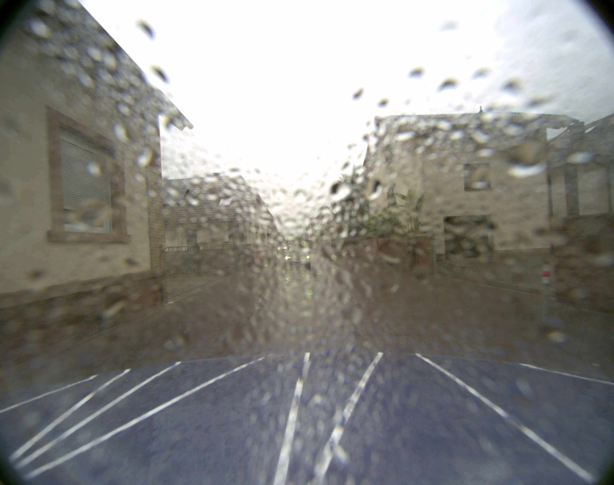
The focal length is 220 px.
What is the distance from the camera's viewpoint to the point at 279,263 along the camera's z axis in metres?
18.9

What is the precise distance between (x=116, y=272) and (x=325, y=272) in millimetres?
9286

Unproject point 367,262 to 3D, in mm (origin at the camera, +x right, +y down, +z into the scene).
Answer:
(4171, 1229, 15247)

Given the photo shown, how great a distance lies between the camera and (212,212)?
58.3 ft

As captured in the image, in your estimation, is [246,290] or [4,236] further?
[246,290]

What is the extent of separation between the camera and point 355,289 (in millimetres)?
7599

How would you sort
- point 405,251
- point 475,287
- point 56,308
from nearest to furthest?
1. point 56,308
2. point 475,287
3. point 405,251

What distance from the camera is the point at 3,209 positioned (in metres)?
2.77

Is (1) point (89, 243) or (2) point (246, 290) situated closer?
(1) point (89, 243)

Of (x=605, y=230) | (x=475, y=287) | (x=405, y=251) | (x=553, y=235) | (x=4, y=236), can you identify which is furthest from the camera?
(x=405, y=251)

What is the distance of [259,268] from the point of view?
15.7m

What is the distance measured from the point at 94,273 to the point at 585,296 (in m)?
8.91

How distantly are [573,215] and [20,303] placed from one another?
25.8 metres

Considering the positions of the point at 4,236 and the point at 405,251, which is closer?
the point at 4,236

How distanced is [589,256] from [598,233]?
419 mm

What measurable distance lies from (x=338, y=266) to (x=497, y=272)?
26.7 feet

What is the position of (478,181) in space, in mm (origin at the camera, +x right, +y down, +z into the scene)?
(8631, -3240, 10939)

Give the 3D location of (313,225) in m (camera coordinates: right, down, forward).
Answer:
(1.44, -5.51, 61.51)

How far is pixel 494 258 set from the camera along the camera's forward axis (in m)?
10.6

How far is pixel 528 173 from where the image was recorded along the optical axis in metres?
10.6

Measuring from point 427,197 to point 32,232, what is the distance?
1228cm

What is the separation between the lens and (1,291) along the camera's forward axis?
2.71 metres

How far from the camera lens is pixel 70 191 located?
371cm
